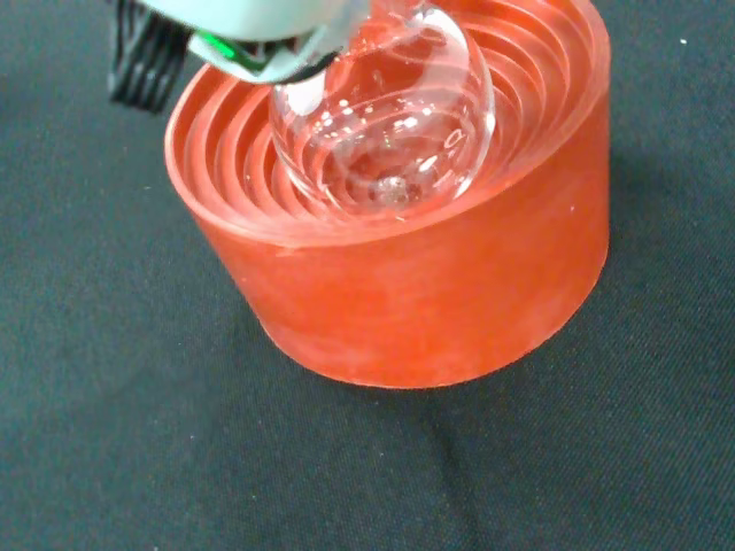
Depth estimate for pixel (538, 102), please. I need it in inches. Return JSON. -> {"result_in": 5.8}
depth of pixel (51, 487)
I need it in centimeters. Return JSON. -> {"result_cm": 16.3}
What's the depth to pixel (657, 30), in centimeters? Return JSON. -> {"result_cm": 21.8}
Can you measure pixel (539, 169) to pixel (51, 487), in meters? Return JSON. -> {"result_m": 0.129}
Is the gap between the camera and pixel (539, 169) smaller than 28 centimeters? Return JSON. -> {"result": true}
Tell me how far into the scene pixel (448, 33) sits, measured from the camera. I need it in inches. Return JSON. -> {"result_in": 5.7}
